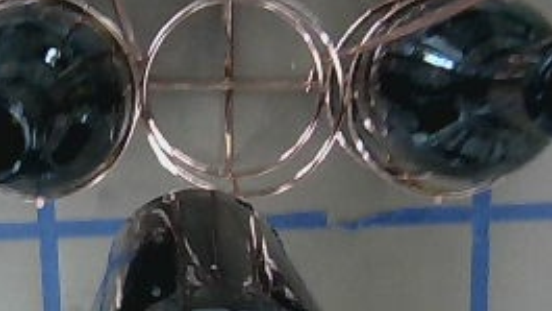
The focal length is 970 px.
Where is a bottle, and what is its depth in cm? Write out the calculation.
Position in the image: (457, 101)
Endpoints: (451, 18), (515, 167)
Size in pixels = sqrt((515 - 451)^2 + (167 - 18)^2) = 162 px
Actual size: about 5.8 cm
Distance = focal length * actual size / size in pixels = 970 * 5.8 / 162 = 34.7 cm
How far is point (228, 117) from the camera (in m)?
0.517
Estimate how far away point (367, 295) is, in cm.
54.0
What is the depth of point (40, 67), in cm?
32.8
